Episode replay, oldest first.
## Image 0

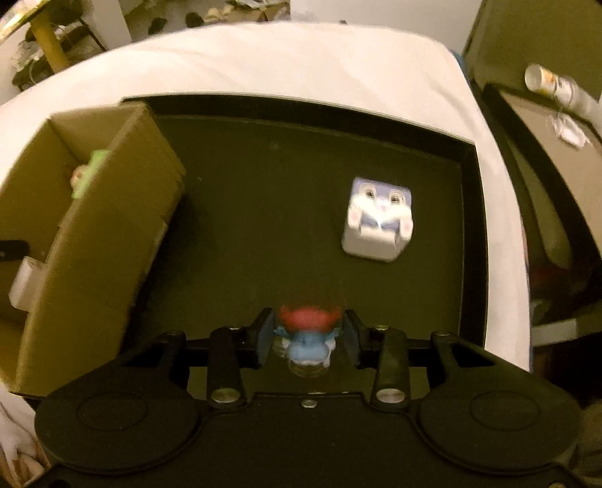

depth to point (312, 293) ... 20.3 centimetres
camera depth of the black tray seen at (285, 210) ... 23.0 centimetres
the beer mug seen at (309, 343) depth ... 12.3 centimetres
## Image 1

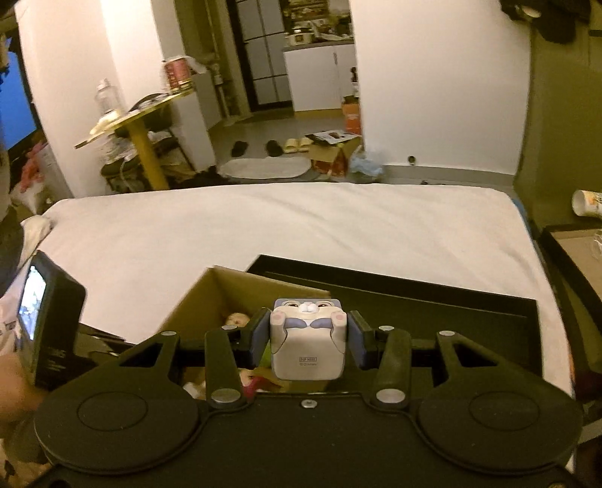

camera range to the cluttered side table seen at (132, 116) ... 71.7 centimetres
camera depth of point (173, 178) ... 166.6 centimetres
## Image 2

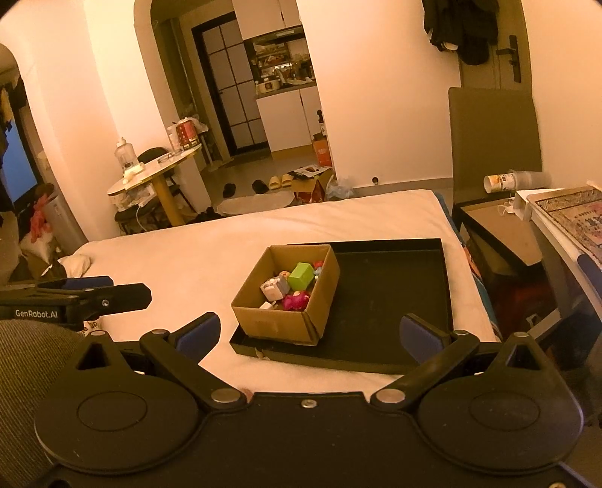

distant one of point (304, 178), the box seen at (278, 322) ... point (304, 178)
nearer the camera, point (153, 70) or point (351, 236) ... point (351, 236)
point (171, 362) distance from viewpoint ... 6.6 centimetres
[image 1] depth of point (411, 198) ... 53.0 centimetres
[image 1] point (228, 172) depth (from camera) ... 181.9 centimetres
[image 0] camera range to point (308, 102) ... 24.8 centimetres
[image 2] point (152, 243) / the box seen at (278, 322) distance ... 87.4 centimetres
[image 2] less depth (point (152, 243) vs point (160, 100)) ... point (152, 243)
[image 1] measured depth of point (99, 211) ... 80.0 centimetres
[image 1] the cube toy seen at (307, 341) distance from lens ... 11.7 centimetres
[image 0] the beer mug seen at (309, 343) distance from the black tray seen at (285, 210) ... 13.3 centimetres
